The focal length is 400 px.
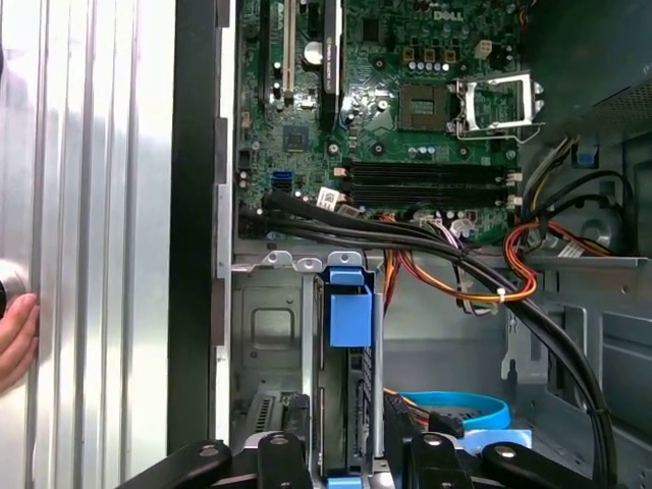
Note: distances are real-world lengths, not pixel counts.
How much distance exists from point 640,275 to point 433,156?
0.178 m

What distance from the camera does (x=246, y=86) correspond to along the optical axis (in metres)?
0.341

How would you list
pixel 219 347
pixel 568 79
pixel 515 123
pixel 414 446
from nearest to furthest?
pixel 414 446 → pixel 219 347 → pixel 568 79 → pixel 515 123

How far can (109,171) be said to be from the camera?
1.155ft

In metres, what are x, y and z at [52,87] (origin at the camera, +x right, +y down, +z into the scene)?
(-0.241, -0.143, 0.351)

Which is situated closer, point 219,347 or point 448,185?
point 219,347

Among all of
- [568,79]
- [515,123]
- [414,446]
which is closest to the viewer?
[414,446]

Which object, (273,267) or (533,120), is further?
(533,120)

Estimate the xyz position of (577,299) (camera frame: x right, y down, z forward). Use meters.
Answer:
(0.174, 0.035, 0.277)

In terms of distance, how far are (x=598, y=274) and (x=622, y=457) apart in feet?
0.358

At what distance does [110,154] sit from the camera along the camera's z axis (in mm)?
352

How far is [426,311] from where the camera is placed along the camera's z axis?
365 mm

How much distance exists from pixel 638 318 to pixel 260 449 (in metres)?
0.229

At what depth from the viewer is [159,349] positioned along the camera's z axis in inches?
13.76

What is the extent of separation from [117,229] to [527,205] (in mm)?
357

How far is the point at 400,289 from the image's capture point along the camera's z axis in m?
0.364

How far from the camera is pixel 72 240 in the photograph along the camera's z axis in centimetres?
35.0

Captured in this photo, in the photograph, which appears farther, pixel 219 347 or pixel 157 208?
pixel 157 208

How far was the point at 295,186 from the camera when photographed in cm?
34.1

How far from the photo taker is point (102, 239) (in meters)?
0.351

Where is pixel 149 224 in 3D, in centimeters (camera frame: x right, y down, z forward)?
(-15.5, -2.1, 35.1)

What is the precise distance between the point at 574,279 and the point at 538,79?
17.2cm

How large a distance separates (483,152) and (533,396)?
0.210 m
